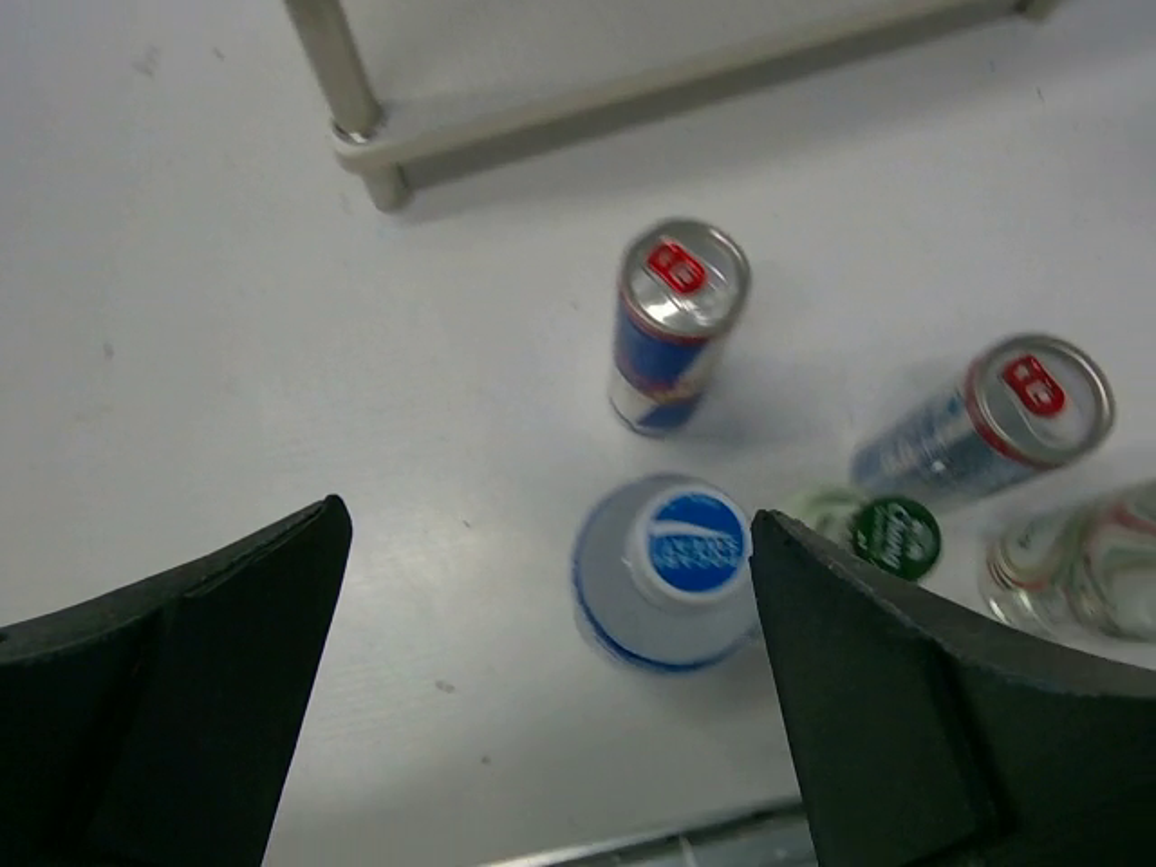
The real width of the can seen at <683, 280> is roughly 0.046m.
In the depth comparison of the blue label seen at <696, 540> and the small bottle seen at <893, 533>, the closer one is the blue label.
